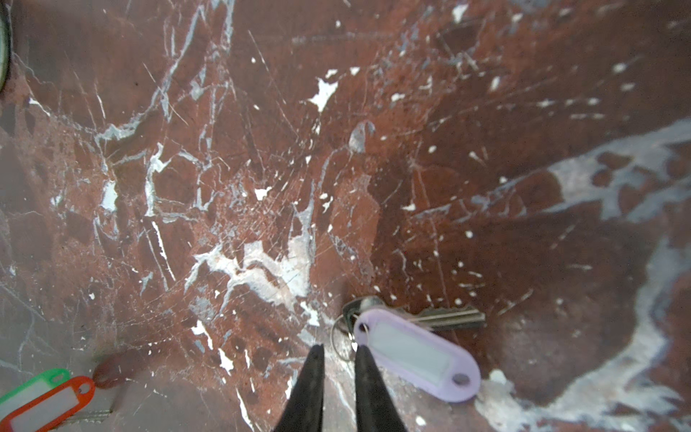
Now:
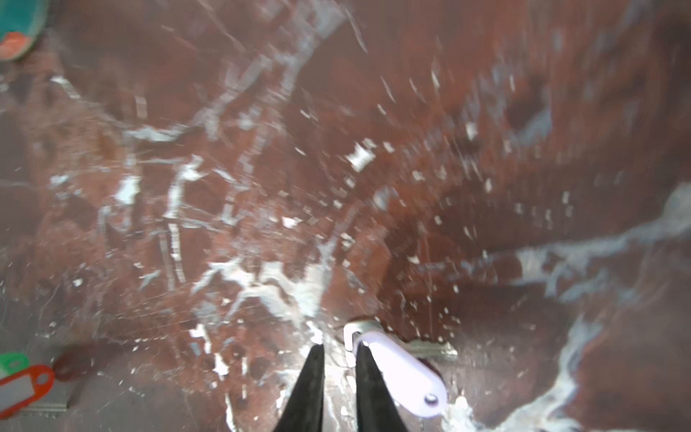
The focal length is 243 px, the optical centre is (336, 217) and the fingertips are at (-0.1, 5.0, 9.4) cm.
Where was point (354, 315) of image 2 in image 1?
[349, 287]
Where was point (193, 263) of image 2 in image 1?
[179, 259]
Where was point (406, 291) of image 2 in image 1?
[405, 247]
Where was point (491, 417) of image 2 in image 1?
[540, 392]
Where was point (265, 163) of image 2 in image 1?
[223, 132]
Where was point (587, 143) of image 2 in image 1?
out of view
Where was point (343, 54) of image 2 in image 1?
out of view
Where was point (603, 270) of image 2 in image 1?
out of view
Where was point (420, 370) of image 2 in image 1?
[437, 347]
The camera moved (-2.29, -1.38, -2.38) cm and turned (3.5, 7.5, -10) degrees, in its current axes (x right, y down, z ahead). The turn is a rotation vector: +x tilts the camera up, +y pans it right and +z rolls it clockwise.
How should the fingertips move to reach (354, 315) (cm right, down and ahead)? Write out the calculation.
Same point in image 1: (349, 287)
Lens distortion: small
With the camera's turn undone = (349, 287) rotated by (-3.5, -7.5, 10) degrees = (303, 302)
Disparity in x = 303 - 354 = -51 px
Pixels from centre = 303 - 336 = -33 px
Depth = (focal length · move right - pixels from centre · move ahead) / disparity = (243 · (-2.29) - (-33) · (-2.38)) / (-51) = (-556.47 - 78.54) / (-51) = -635.01 / (-51) = 12.5 cm
Right of the camera ≈ 0.9 cm
Down from the camera ≈ 4.6 cm
Offset = (right, down, depth) - fingertips = (0.9, 4.6, 12.5) - (-0.1, 5.0, 9.4) = (1.0, -0.4, 3.1) cm
Between the fingers? no
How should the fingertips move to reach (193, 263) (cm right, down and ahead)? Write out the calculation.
Same point in image 1: (179, 259)
Lens distortion: small
With the camera's turn undone = (179, 259) rotated by (-3.5, -7.5, 10) degrees = (121, 245)
Disparity in x = 121 - 193 = -72 px
Pixels from centre = 121 - 336 = -215 px
Depth = (focal length · move right - pixels from centre · move ahead) / disparity = (243 · (-2.29) - (-215) · (-2.38)) / (-72) = (-556.47 - 511.7) / (-72) = -1068.17 / (-72) = 14.8 cm
Right of the camera ≈ -8.7 cm
Down from the camera ≈ 2.6 cm
Offset = (right, down, depth) - fingertips = (-8.7, 2.6, 14.8) - (-0.1, 5.0, 9.4) = (-8.6, -2.4, 5.4) cm
Between the fingers? no
